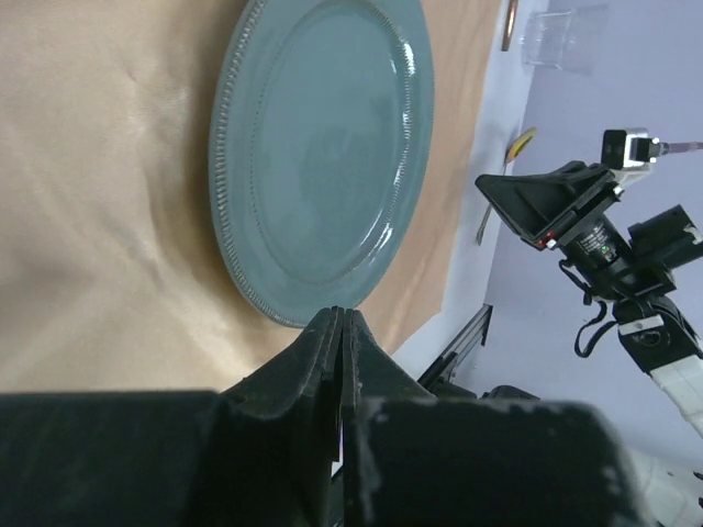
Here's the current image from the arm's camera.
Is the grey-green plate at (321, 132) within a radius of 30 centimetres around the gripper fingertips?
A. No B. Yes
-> B
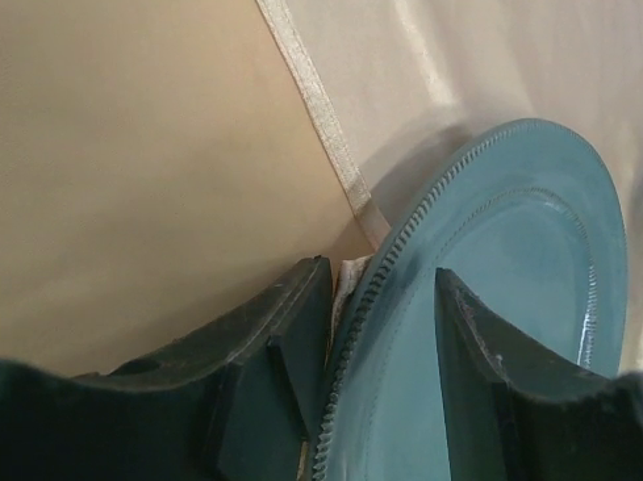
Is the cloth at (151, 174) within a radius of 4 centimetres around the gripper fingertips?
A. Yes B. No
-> B
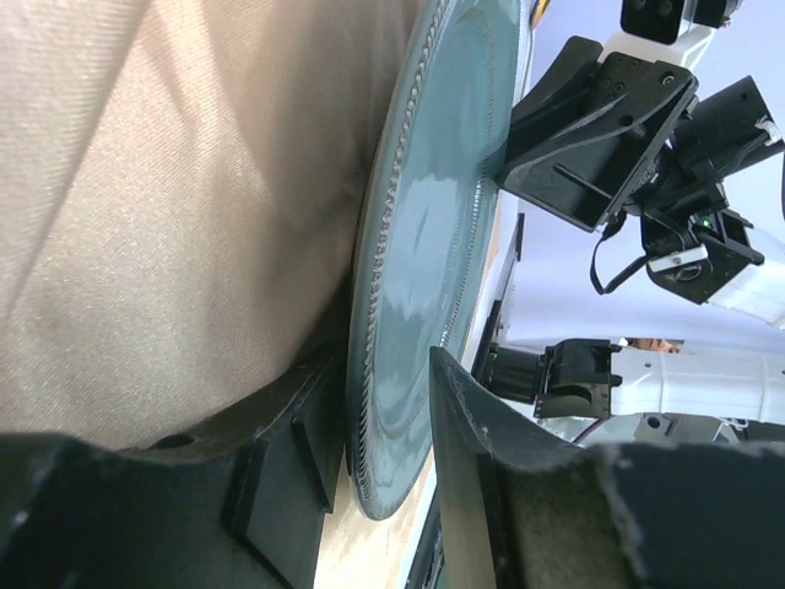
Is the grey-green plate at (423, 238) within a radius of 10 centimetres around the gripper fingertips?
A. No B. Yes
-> B
